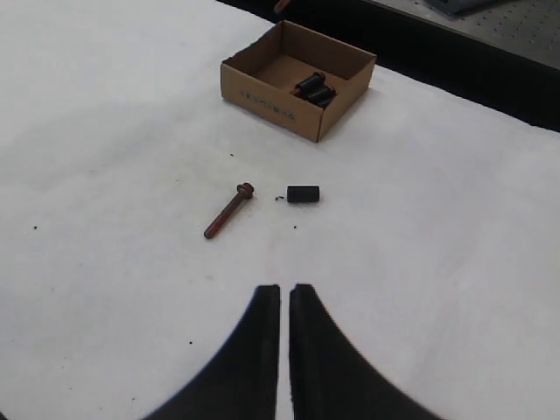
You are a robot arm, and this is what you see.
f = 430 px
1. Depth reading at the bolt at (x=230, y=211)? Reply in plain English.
From where the picture was taken, the bolt at (x=230, y=211) is about 17.7 inches away.
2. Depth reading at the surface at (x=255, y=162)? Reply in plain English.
From where the picture was taken, the surface at (x=255, y=162) is about 20.1 inches away.
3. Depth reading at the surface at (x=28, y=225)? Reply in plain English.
From where the picture was taken, the surface at (x=28, y=225) is about 17.1 inches away.
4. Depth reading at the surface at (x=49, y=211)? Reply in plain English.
From where the picture was taken, the surface at (x=49, y=211) is about 17.6 inches away.
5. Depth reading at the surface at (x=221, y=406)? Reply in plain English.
From where the picture was taken, the surface at (x=221, y=406) is about 2.4 inches away.
